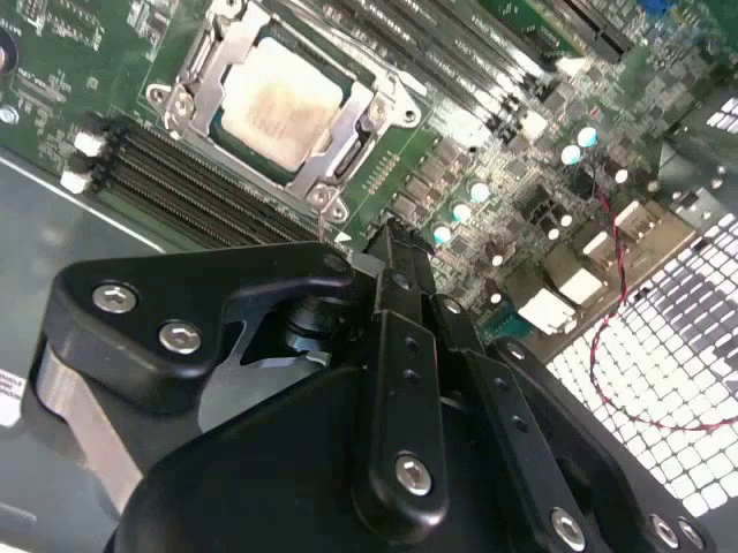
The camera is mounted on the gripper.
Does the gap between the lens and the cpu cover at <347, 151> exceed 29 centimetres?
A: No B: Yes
A
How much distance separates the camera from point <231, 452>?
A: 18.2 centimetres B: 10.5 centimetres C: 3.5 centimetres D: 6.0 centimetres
D
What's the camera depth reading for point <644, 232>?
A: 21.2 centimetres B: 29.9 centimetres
A
